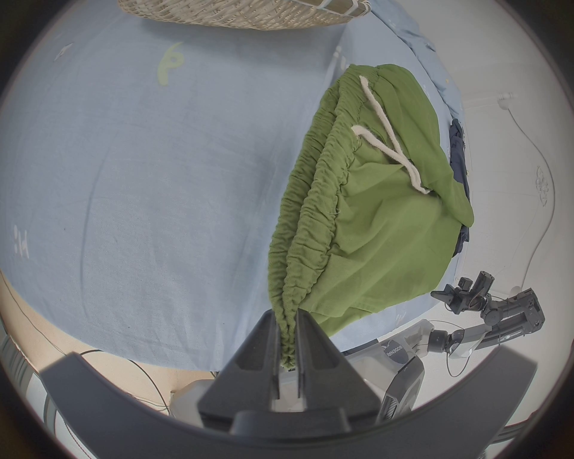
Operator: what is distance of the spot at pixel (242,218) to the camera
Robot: 11.0 cm
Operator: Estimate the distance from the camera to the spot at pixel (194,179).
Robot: 9.3 cm
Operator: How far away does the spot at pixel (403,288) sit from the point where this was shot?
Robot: 18.8 cm
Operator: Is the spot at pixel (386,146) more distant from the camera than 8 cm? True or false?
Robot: true
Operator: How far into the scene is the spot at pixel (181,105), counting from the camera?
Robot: 7.9 cm
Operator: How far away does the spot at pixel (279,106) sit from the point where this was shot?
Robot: 10.9 cm
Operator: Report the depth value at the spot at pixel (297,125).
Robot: 11.8 cm
